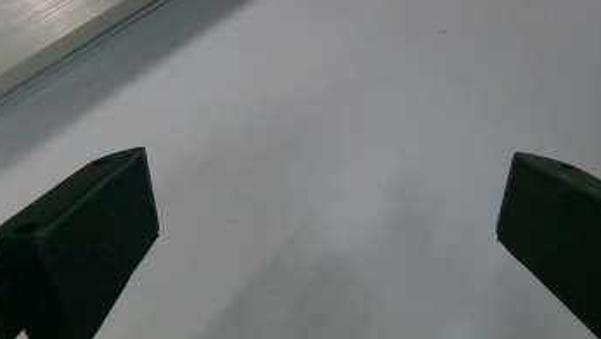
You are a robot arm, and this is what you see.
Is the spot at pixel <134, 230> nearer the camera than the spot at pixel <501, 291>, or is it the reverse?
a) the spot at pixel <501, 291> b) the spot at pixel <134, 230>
b
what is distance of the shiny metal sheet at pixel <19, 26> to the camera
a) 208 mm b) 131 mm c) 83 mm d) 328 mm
a
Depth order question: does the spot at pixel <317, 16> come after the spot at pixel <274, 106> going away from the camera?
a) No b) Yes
b
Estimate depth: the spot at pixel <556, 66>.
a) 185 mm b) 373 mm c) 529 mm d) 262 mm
a
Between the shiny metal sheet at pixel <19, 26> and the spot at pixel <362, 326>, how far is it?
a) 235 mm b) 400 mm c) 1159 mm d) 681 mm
a
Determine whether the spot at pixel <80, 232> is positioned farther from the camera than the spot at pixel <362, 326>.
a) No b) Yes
a
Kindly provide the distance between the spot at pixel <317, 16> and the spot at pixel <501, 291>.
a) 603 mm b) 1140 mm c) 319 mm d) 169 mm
d
